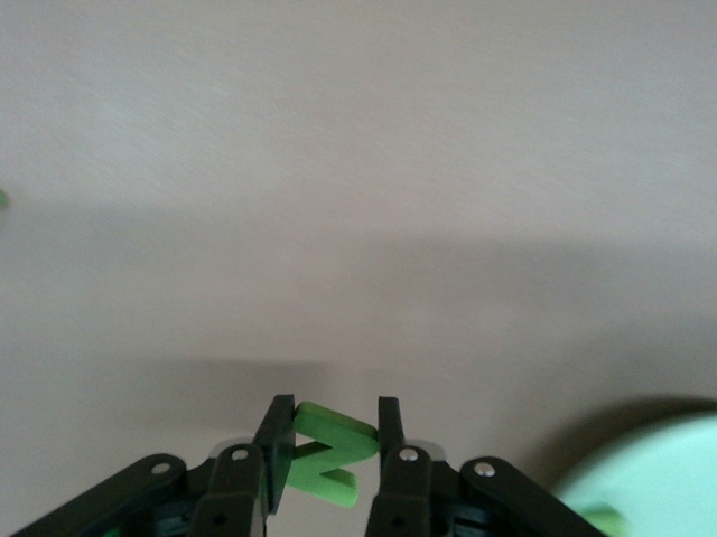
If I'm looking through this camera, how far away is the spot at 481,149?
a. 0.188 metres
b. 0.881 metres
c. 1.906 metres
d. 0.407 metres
a
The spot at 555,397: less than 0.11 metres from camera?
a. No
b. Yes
a
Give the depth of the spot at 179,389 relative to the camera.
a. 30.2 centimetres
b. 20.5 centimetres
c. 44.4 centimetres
b
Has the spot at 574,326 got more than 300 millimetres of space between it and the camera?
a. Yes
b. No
b
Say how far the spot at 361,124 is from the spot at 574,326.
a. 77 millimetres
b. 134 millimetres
b
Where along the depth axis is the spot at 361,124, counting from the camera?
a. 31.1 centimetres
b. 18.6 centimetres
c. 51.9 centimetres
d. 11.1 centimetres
b
